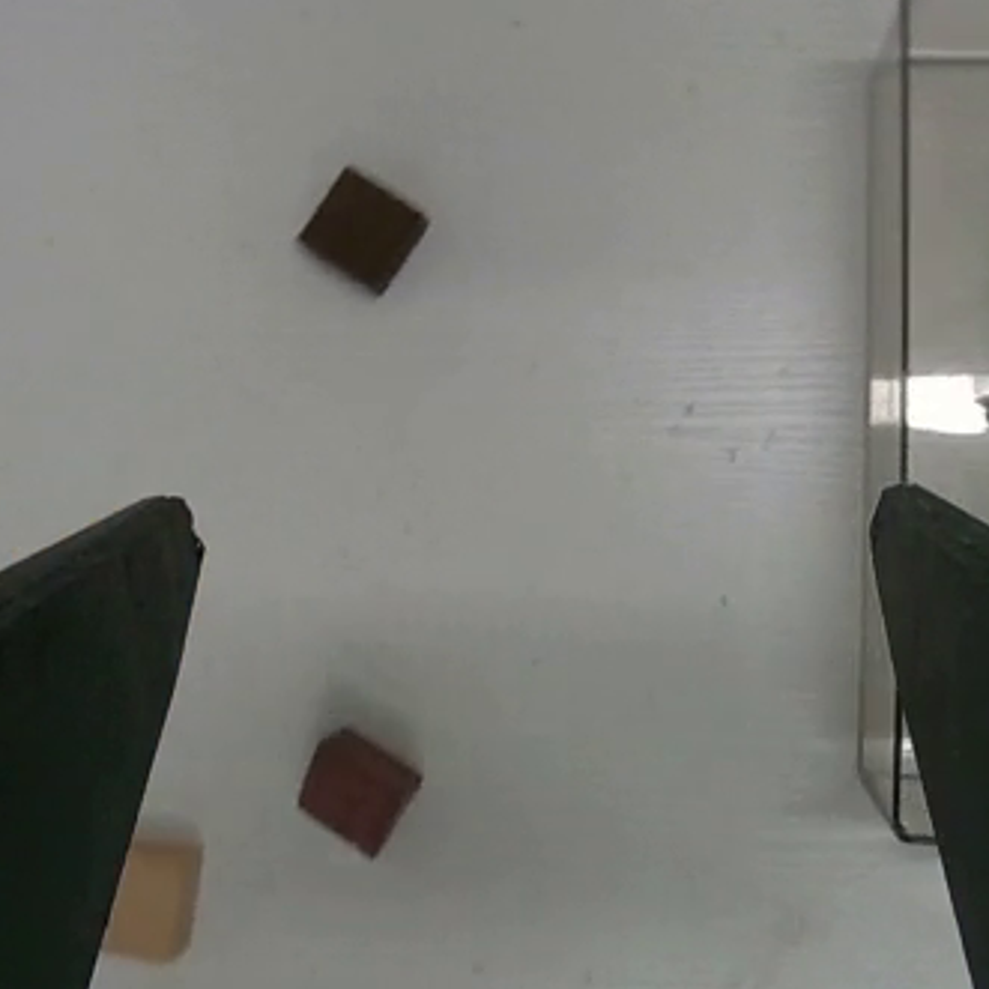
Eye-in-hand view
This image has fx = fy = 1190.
Work out how far the gripper fingertips are from the dark reddish-brown cube near 360,787. Answer in m. Round it. Use a full sentence.
The distance separating the dark reddish-brown cube near 360,787 from the fingertips is 0.22 m.
